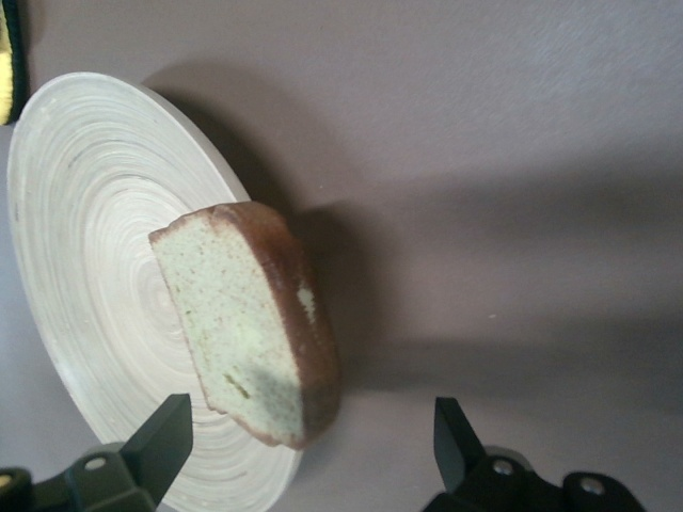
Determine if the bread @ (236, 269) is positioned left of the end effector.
Yes
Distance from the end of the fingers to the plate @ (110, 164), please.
It measures 21.6cm.
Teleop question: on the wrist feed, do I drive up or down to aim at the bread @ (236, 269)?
Should be up.
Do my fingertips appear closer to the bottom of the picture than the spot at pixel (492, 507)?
No.
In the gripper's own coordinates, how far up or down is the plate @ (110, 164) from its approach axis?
Move 10.8cm up.
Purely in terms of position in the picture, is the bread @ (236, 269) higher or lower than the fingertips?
In the picture, the bread @ (236, 269) appears higher than the fingertips.
